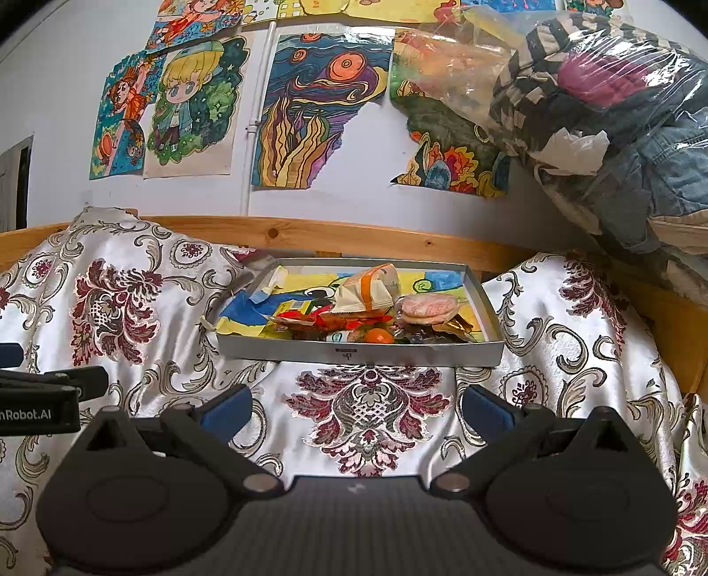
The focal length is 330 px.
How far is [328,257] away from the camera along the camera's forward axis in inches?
23.34

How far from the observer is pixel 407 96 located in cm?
55.6

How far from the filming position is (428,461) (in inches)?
10.71

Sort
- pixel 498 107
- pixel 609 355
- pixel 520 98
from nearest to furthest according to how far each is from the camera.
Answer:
pixel 609 355 < pixel 520 98 < pixel 498 107

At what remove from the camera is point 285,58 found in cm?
55.3

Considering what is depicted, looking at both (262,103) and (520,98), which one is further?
(262,103)

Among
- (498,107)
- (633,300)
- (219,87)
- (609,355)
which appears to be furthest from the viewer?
(219,87)

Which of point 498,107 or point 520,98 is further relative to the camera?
point 498,107

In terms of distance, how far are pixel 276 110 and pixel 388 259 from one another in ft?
1.305

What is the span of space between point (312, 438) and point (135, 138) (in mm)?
838

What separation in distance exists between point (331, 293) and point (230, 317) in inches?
7.12

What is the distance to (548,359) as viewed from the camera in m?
0.315

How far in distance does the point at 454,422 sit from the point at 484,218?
45.7cm

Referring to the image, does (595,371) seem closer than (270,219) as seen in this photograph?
Yes

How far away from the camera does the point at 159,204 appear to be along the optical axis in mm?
661

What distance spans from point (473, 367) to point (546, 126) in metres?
0.321

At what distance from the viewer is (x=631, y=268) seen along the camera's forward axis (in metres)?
0.397

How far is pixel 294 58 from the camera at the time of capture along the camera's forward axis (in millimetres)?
552

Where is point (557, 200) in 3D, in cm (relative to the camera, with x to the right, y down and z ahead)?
(32.5, -17.3, 44.5)

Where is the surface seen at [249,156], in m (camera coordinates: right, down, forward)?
(-0.229, -0.320, 0.619)

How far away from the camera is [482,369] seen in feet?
1.204

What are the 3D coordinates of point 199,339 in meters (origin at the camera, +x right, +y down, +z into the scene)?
(-0.211, 0.042, 0.400)

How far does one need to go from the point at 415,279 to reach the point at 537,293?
21.8 centimetres
